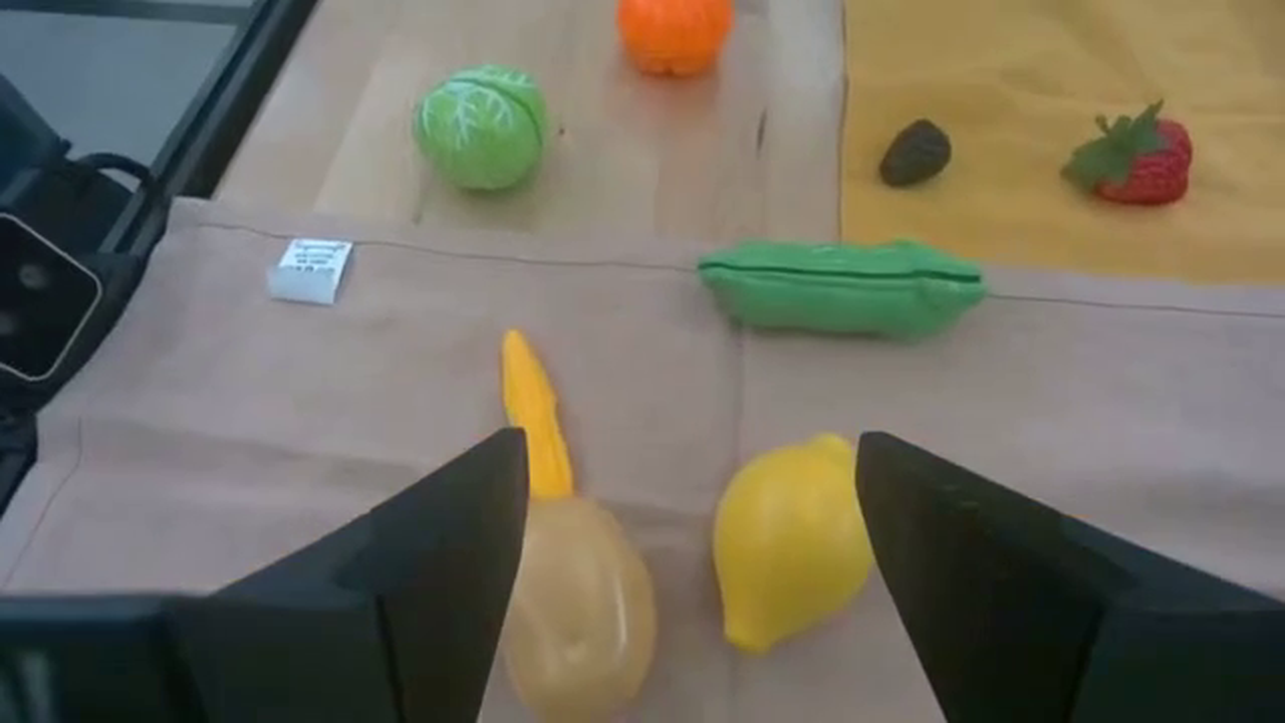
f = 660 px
Which arrow key, right or left, moves a cursor on this image from the strawberry near (1143, 161) toward the lemon?
Left
To bring the strawberry near (1143, 161) horizontally closer to the dark berry, is moving it leftward in the image the wrong way?
No
With x increasing toward the image's left edge, which of the small white tag near (312, 272) or the tan potato has the larger x?
The small white tag
Is a left pan the correct fix for the small white tag near (312, 272) being off-centre?
Yes
To tow the tan potato farther from the dark berry, which way should the robot drag it, left or right?
Left
